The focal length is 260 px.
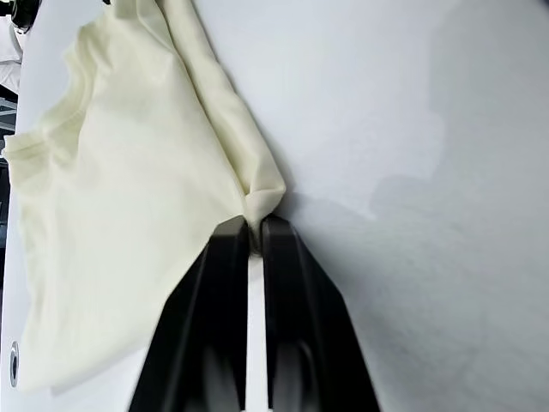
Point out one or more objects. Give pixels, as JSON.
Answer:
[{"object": "T-shirt", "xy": [128, 196]}]

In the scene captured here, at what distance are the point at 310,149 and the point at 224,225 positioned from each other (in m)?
0.04

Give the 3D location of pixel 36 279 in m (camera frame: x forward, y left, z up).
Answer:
(0.243, 0.223, -0.058)

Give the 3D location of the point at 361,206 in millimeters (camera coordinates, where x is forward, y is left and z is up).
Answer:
(82, -28, 4)

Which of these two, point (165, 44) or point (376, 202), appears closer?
point (376, 202)

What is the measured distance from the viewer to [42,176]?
0.25 meters

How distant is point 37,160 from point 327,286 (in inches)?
12.68

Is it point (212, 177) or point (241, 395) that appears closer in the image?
point (241, 395)

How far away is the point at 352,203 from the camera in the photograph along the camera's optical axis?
8.4cm

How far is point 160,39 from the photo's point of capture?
147 millimetres

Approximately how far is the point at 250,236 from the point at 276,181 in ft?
0.07

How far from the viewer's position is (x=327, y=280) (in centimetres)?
6.4

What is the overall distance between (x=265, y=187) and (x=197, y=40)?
0.09 metres

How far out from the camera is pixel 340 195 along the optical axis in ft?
0.28

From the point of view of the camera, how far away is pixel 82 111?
221 millimetres

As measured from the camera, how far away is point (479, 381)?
0.07m

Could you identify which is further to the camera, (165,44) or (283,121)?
(165,44)

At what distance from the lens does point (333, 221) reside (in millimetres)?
87
